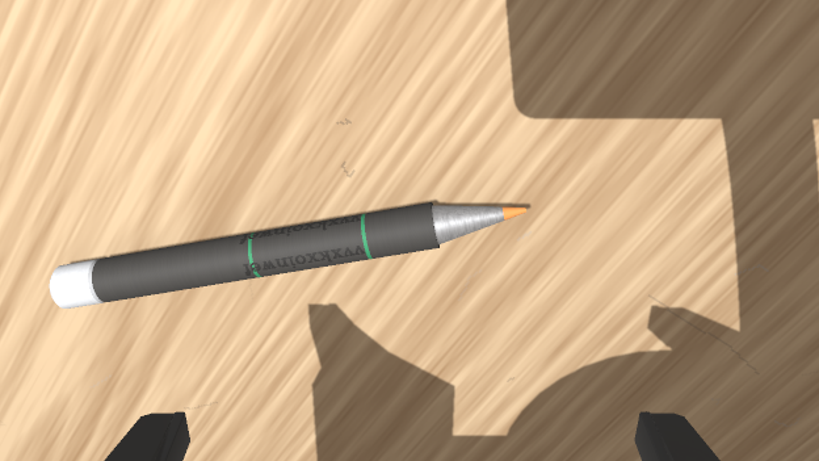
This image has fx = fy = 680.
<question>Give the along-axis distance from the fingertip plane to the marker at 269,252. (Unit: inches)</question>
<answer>2.1 inches.</answer>
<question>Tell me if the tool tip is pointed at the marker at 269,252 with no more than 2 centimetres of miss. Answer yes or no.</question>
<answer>No.</answer>
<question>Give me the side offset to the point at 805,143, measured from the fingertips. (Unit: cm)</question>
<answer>Right 9.2 centimetres.</answer>
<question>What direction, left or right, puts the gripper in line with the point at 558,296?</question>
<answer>Right.</answer>
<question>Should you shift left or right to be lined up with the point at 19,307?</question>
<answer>Left.</answer>
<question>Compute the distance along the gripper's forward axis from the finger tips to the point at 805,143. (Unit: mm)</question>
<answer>61 millimetres.</answer>
